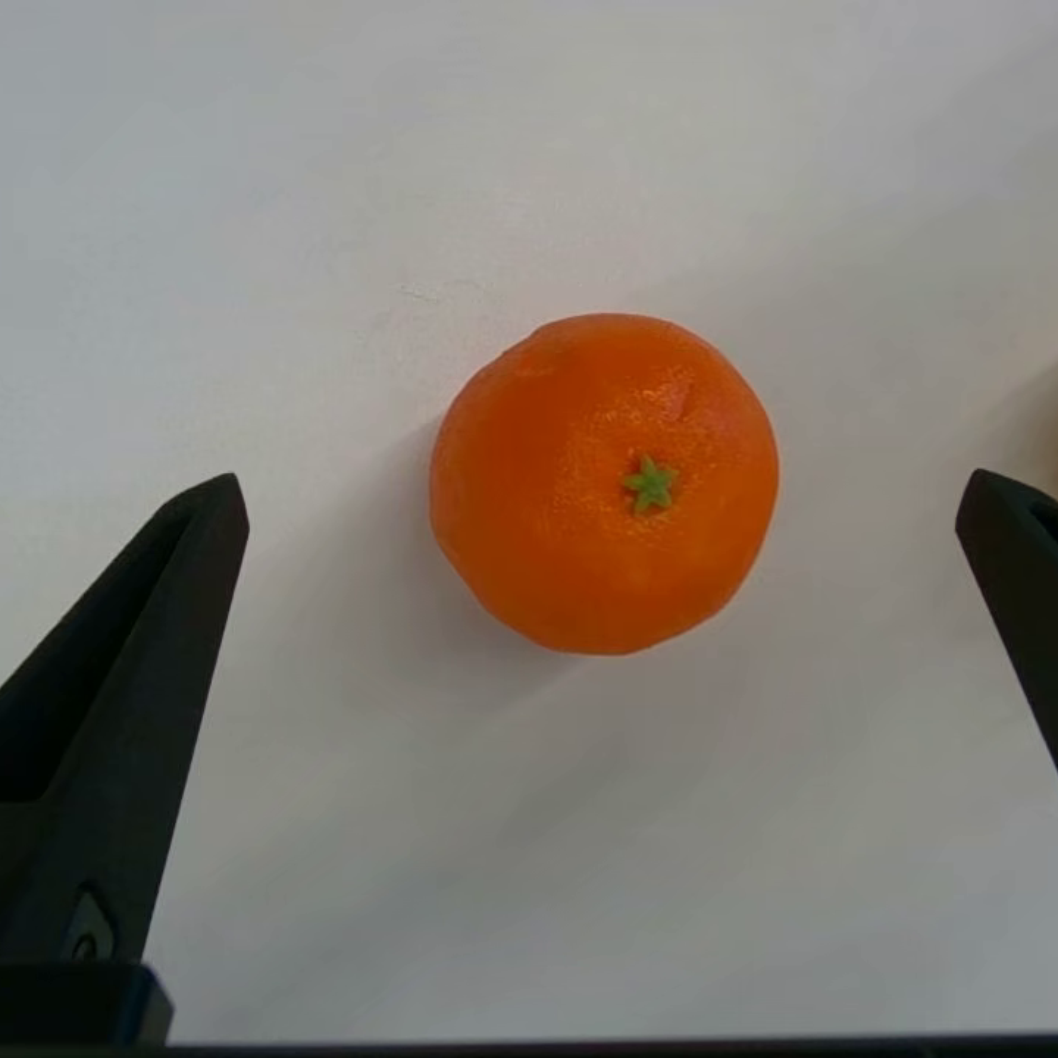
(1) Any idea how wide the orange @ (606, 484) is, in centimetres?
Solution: 7.3
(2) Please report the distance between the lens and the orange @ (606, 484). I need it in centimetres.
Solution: 18.3
